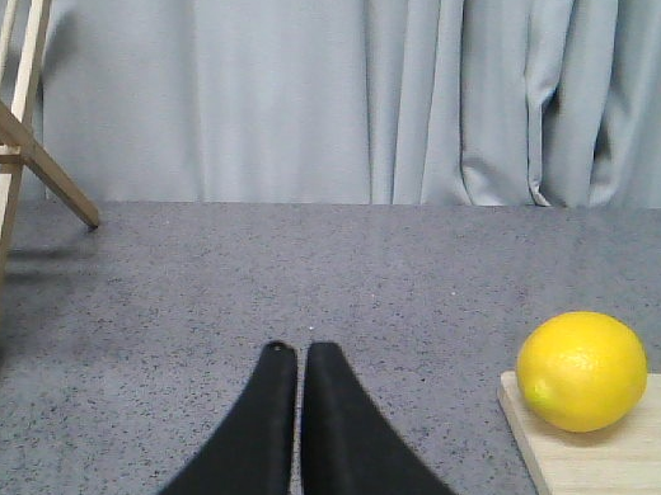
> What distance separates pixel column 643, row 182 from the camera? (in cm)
~76.6 centimetres.
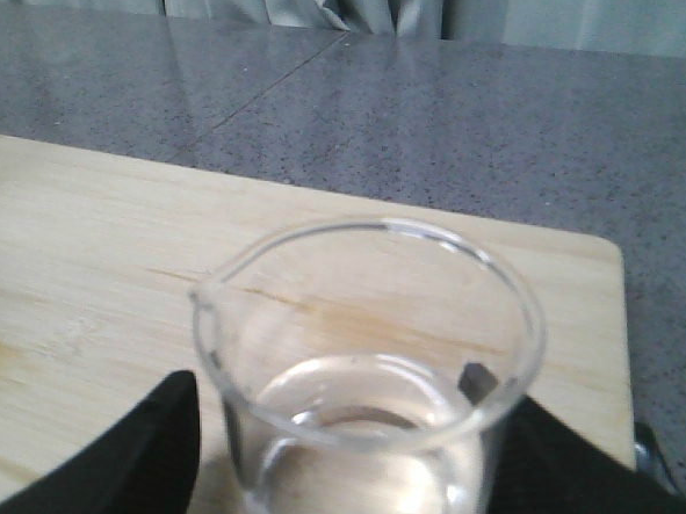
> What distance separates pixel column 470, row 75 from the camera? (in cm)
~41.6 centimetres.
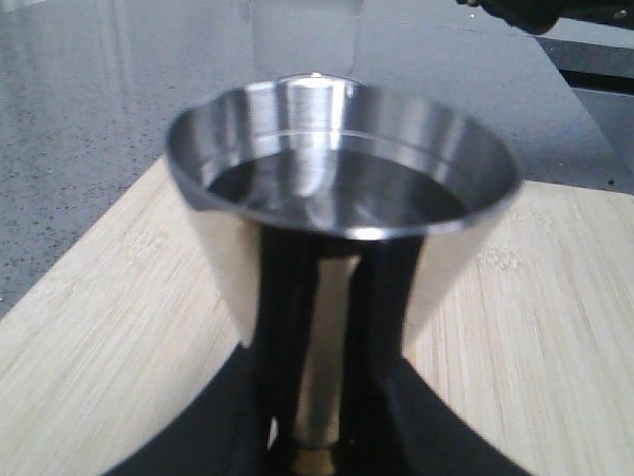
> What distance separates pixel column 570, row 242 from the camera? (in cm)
~25.8 centimetres.
